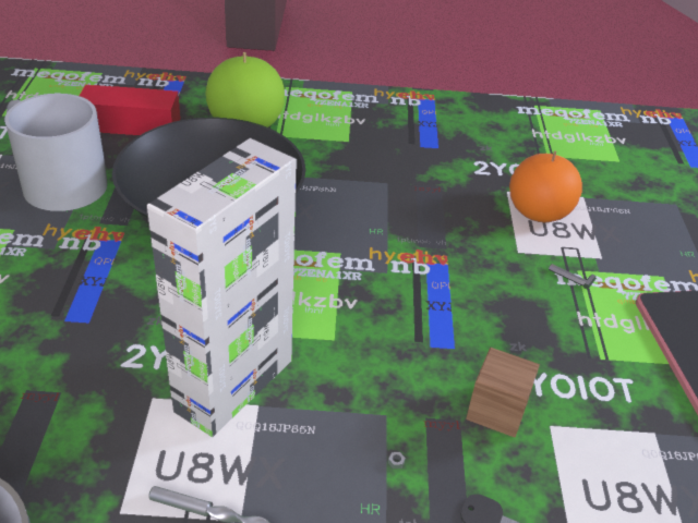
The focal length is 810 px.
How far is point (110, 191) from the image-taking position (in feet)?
2.46

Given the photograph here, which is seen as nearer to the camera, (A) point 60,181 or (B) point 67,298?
(B) point 67,298

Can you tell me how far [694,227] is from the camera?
2.511ft

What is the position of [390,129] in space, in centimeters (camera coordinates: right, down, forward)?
(4.5, -14.1, 86.3)

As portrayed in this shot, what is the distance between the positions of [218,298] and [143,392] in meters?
0.14

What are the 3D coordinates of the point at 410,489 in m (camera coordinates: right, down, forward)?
(0.040, 0.149, 0.530)

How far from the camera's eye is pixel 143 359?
0.60 meters

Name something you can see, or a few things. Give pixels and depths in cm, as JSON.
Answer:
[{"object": "box", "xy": [226, 281], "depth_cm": 48.0}, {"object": "block", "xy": [132, 108], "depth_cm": 80.4}]

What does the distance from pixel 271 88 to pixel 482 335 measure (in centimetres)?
33.2

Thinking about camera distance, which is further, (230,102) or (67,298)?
(230,102)

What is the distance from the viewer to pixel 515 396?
1.776ft

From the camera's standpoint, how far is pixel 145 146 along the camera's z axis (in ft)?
2.51

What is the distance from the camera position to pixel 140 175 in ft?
2.45

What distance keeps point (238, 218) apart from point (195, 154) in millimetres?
346

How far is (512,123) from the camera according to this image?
887mm

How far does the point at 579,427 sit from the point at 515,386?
2.73 inches

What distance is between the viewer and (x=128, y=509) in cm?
50.7
